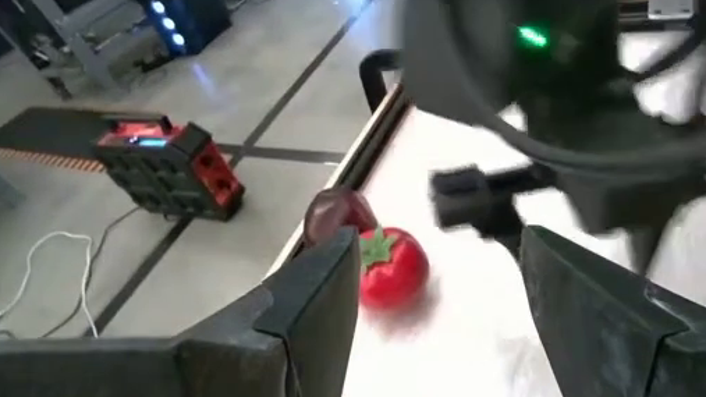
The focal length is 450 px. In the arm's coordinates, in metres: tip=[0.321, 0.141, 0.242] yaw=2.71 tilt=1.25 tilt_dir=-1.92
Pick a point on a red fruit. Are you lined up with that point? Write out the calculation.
Red fruit: at (391, 268)
Going straight down, the gripper lands: below the picture
Offset right in the picture ≈ -0.060 m
Offset up in the picture ≈ 0.146 m
Picture right, in the arm's axes = (cos(yaw), sin(yaw)) = (cos(2.71), sin(2.71)) = (-0.908, 0.418)
Picture up, in the arm's axes = (-sin(yaw), cos(yaw)) = (-0.418, -0.908)
Move = offset right × picture right + offset up × picture up = -0.060 × (-0.908, 0.418) + 0.146 × (-0.418, -0.908) = (-0.007, -0.158) m
Goal = tip + move = (0.321, 0.141) + (-0.007, -0.158) = (0.314, -0.017) m
Length of the move = √((-0.007)² + (-0.158)²) = 0.158 m
Lined up (within 0.02 m)? 0.158 ≥ 0.02, so no
